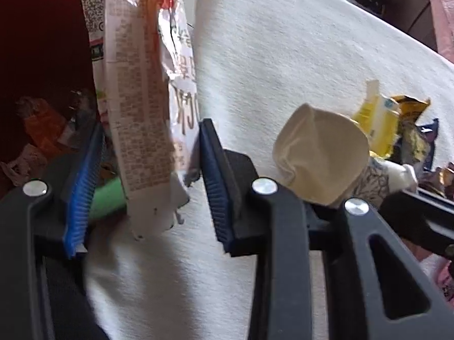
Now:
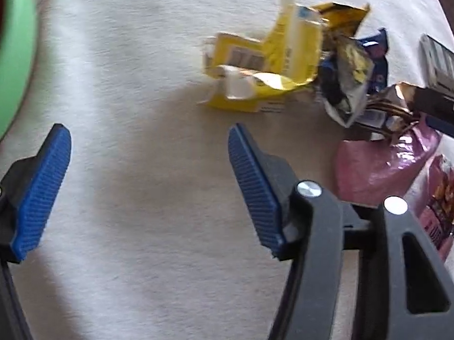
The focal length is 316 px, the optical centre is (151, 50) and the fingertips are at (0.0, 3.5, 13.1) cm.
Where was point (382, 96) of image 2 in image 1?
[429, 178]
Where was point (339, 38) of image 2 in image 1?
[406, 124]
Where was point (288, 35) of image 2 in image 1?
[373, 119]
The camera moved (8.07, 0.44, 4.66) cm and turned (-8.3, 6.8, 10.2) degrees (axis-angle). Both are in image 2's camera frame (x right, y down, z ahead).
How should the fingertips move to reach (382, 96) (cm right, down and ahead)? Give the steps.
Same point in image 1: (429, 178)
Lens distortion: too large to triangulate
Estimated depth ≈ 18.5 cm
Right of the camera ≈ 17.0 cm
Down from the camera ≈ 3.4 cm
Offset = (right, down, depth) - fingertips = (17.0, 3.4, 18.5) - (0.0, 3.5, 13.1) = (17.0, -0.1, 5.4) cm
Would the fingertips close on that exact spot? no
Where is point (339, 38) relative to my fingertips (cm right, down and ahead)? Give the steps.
Same point in image 1: (406, 124)
Lens distortion: too large to triangulate
Estimated depth ≈ 20.2 cm
Right of the camera ≈ 13.8 cm
Down from the camera ≈ -0.9 cm
Offset = (right, down, depth) - fingertips = (13.8, -0.9, 20.2) - (0.0, 3.5, 13.1) = (13.8, -4.4, 7.1) cm
Would the fingertips close on that exact spot? no
